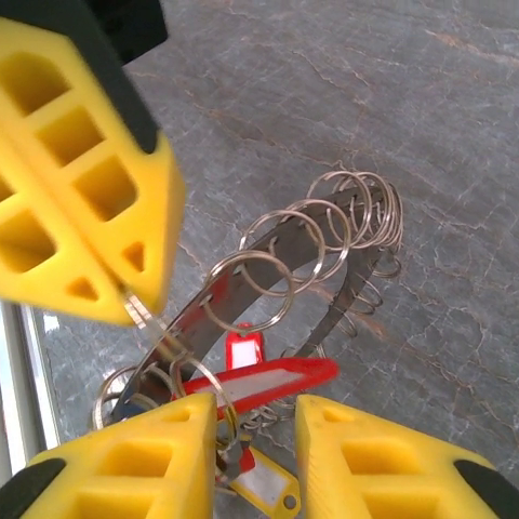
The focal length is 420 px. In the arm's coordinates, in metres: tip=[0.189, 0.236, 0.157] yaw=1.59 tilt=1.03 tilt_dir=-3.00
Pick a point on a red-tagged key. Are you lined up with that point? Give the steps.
Red-tagged key: pixel (243, 348)
Going straight down, the gripper lands at: (312, 474)
Gap right in the picture ≈ -0.035 m
Gap up in the picture ≈ 0.066 m
Picture right, in the arm's axes = (cos(yaw), sin(yaw)) = (cos(1.59), sin(1.59)) = (-0.019, 1.000)
Picture up, in the arm's axes = (-sin(yaw), cos(yaw)) = (-1.000, -0.019)
Move = gap right * picture right + gap up * picture up = -0.035 * (-0.019, 1.000) + 0.066 * (-1.000, -0.019) = (-0.065, -0.036) m
Goal = tip + move = (0.189, 0.236) + (-0.065, -0.036) = (0.124, 0.200) m
Length of the move = sqrt((-0.065)^2 + (-0.036)^2) = 0.074 m
Lined up (within 0.02 m)? 0.074 >= 0.02, so no
